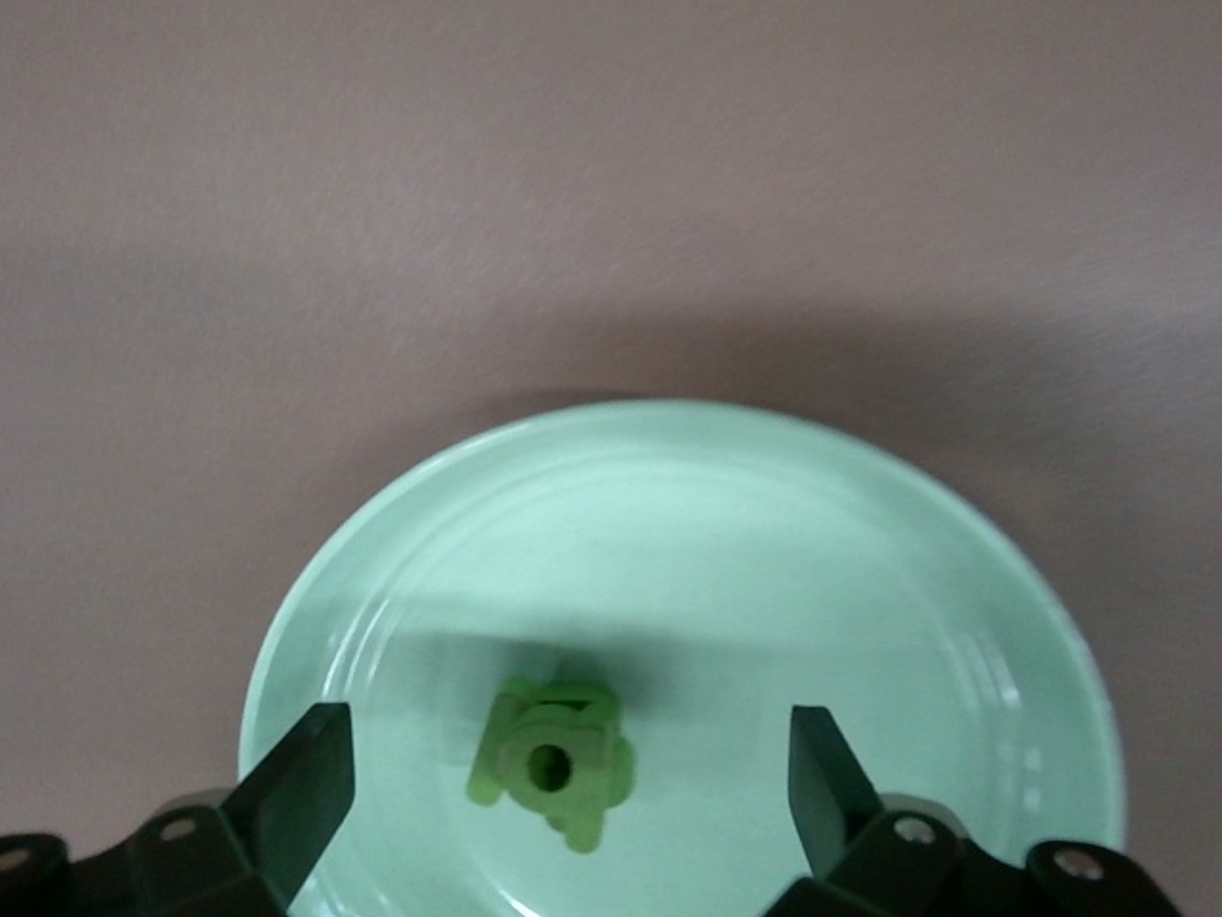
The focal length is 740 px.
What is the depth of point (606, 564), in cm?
18.0
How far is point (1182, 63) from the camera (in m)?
0.153
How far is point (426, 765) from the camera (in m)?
0.195
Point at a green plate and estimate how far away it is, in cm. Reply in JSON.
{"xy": [728, 564], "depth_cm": 17.8}
